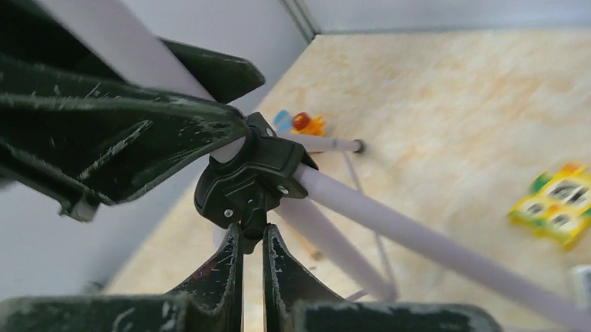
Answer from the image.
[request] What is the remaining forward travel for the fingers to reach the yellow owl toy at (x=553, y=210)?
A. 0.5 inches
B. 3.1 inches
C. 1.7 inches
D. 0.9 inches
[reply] B
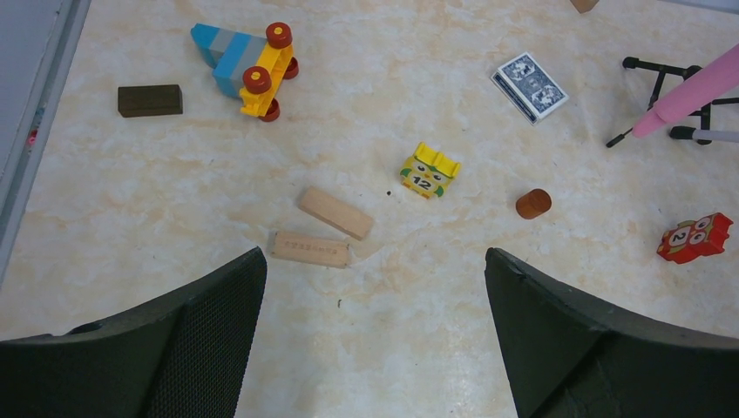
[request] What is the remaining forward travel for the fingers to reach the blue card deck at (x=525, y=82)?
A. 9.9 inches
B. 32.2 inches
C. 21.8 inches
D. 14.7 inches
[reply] D
